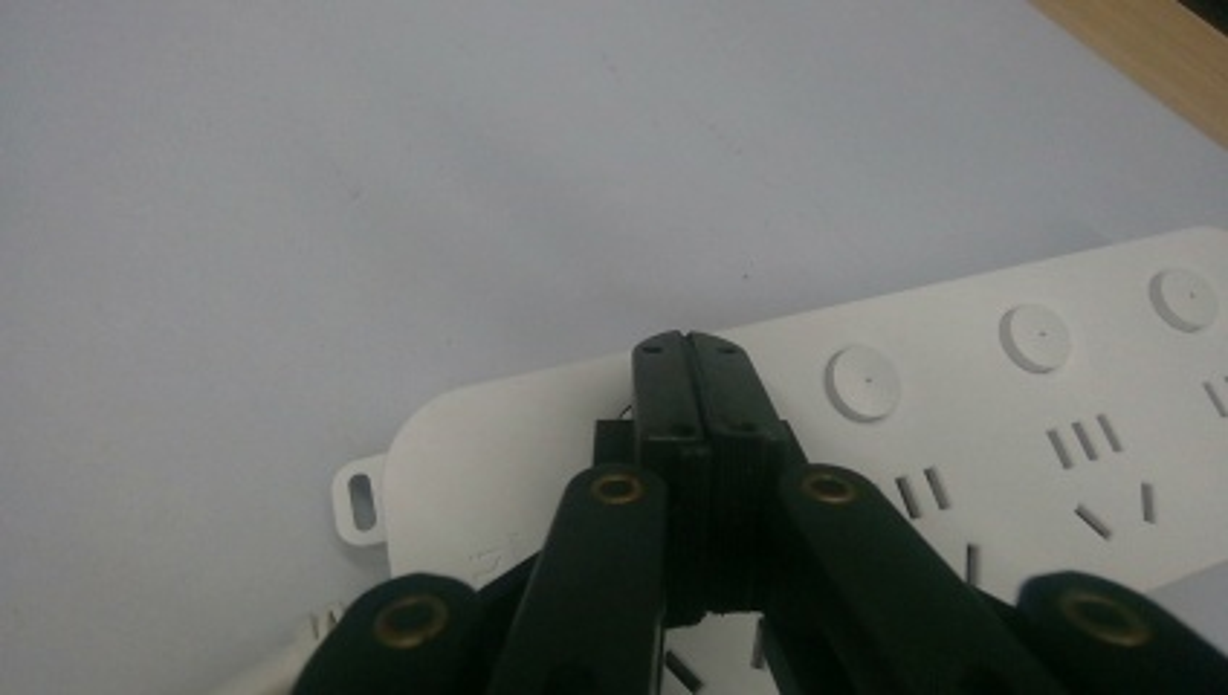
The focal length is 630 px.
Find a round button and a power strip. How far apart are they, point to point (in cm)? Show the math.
Round button: at (864, 380), depth: about 12.1 cm
Power strip: at (1012, 389), depth: about 12.7 cm
Gap across the image: about 3.3 cm
Depth gap = 12.7 - 12.1 = 0.6 cm
Total distance = sqrt(gap across the image^2 + depth gap^2) = sqrt(3.3^2 + 0.6^2) = 3.4 cm
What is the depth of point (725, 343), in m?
0.092
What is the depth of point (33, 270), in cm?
13.3
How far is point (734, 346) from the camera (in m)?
0.092
